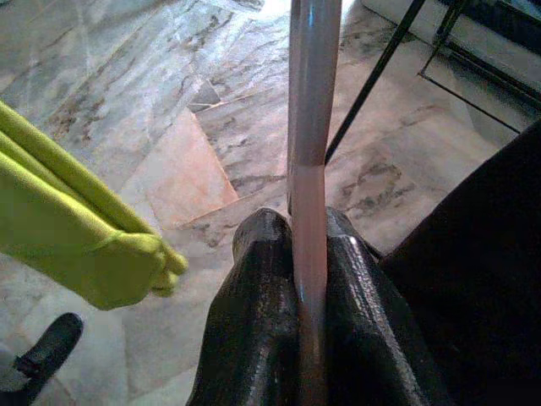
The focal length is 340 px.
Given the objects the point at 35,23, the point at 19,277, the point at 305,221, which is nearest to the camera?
the point at 305,221

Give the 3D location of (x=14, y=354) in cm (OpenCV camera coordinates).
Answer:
(-44.0, 26.3, 58.7)

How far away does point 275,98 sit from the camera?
964mm

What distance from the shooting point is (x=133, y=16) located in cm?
105.0

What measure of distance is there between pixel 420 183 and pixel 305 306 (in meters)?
0.899

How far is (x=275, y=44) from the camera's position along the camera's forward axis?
41.40 inches

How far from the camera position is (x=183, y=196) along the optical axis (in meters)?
0.817

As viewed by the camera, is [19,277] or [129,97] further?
[129,97]

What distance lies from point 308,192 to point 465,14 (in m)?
1.149

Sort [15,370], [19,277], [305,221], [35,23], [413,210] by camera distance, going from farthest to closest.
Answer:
1. [35,23]
2. [413,210]
3. [19,277]
4. [15,370]
5. [305,221]

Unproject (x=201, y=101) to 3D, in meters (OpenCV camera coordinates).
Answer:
(-0.191, -0.274, 0.940)

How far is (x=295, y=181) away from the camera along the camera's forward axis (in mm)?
69

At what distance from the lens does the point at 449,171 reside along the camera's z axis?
0.899 m

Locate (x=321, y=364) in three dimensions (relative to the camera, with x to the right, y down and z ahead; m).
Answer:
(0.009, 0.030, 0.063)

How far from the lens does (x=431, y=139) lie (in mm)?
938

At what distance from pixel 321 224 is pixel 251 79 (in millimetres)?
985

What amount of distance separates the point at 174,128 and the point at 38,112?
0.354 metres

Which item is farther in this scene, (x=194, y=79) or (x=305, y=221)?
(x=194, y=79)

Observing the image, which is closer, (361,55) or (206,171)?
(206,171)

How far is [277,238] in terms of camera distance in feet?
0.233

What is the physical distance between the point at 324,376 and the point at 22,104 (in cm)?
109.5

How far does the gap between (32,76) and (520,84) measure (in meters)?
1.370

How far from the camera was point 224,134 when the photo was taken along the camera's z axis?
900 mm
